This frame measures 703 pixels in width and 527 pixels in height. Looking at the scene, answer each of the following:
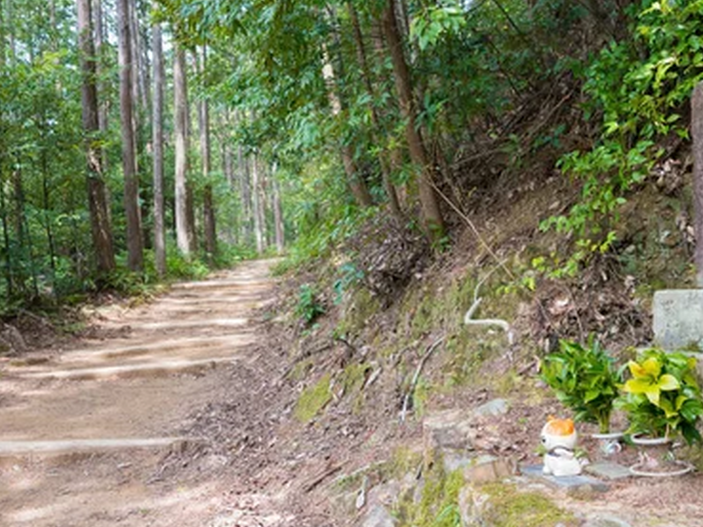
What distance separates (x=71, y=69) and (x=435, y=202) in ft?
29.3

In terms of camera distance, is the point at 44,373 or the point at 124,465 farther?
the point at 44,373

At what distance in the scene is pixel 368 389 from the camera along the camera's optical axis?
498 cm

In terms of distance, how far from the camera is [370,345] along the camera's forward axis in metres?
5.44

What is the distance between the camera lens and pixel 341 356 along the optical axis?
5.65 m

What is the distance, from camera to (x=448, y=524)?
2.67 metres

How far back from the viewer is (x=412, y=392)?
445 centimetres

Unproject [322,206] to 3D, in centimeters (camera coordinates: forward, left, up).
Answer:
(967, 42, 85)

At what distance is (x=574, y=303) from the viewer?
3909 mm

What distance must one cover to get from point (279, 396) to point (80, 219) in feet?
27.1

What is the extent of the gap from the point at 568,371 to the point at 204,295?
11677 mm

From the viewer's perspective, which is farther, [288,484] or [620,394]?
[288,484]

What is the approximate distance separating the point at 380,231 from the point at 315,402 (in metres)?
2.19

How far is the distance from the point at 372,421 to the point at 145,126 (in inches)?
716

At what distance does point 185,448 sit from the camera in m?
5.44

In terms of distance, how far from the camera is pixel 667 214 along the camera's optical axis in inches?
157

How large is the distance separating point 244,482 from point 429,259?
222 centimetres

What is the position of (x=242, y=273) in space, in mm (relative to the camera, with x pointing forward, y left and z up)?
(19467, 3176, -257)

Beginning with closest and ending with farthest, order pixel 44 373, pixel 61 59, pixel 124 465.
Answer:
pixel 124 465
pixel 44 373
pixel 61 59

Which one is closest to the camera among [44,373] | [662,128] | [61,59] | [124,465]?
[662,128]

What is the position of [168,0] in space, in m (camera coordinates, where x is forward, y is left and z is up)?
(5.42, 1.53, 2.21)

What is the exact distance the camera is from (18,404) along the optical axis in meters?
6.82

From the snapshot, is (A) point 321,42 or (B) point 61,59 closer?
(A) point 321,42
